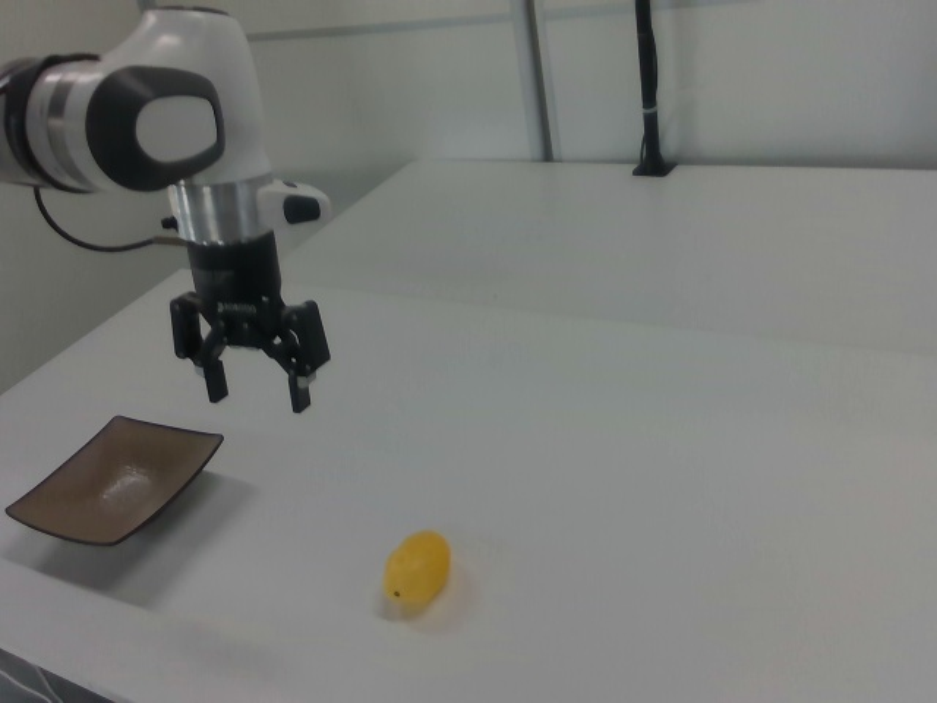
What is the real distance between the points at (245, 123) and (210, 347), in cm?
21.3
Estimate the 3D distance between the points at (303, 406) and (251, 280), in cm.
12.8
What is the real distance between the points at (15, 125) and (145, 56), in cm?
11.1
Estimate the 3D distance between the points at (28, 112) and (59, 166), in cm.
4.4
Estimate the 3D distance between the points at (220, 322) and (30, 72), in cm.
24.8
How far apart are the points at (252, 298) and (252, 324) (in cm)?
2.9
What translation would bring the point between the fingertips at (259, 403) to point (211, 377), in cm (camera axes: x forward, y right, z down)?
-0.3, -4.5, -2.5
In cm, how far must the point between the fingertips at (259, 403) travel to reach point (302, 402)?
5.4
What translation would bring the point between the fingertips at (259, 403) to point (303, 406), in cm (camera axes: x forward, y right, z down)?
-2.7, 4.7, 0.1
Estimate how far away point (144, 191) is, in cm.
65.8
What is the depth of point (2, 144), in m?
0.668
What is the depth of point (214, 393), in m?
0.846
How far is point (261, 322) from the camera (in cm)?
78.9
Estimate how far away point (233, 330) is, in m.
0.804
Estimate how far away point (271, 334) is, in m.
0.795
